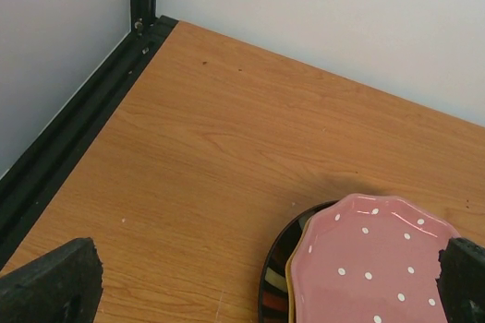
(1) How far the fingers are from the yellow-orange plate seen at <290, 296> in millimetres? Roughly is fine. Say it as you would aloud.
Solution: Two hundred twenty-two millimetres.
